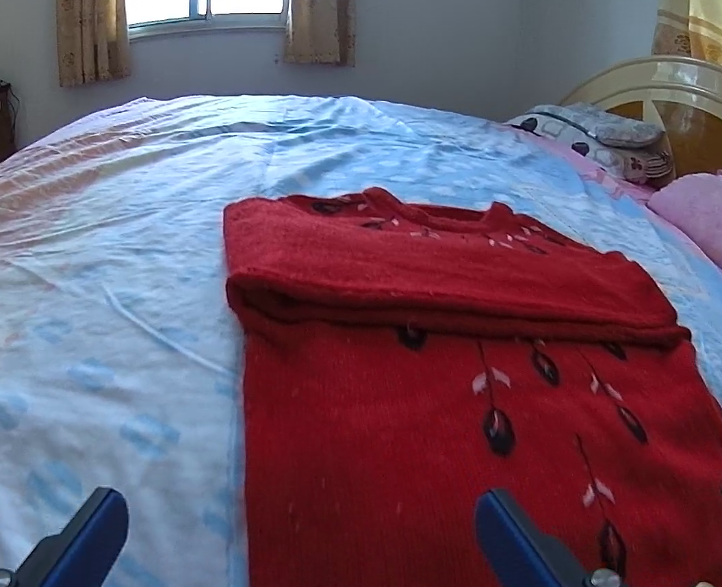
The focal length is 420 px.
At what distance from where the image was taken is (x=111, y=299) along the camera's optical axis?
9.43 inches

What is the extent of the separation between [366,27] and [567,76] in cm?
99.1

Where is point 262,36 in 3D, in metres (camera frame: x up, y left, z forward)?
(1.336, 0.429, 1.809)

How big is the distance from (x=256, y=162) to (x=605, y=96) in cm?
156.6

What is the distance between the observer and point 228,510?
144mm

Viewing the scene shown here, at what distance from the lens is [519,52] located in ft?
6.427

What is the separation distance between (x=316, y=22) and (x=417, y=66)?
56.5 centimetres

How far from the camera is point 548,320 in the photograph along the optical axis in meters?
0.263

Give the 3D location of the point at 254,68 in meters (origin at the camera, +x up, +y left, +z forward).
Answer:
(1.180, 0.486, 1.882)

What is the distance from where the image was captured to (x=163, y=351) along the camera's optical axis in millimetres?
209

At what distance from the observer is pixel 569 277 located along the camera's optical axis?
327 mm

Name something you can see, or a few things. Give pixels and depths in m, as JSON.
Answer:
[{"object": "red knit sweater", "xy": [447, 452], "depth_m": 0.179}, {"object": "bed", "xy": [36, 315], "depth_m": 0.215}]

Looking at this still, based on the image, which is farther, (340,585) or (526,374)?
(526,374)

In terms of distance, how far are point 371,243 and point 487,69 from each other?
2.247 m

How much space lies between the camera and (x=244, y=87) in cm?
192.3

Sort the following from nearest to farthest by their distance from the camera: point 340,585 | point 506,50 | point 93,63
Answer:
point 340,585 → point 93,63 → point 506,50

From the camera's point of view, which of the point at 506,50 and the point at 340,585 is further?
the point at 506,50

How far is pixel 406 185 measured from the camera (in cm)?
52.2
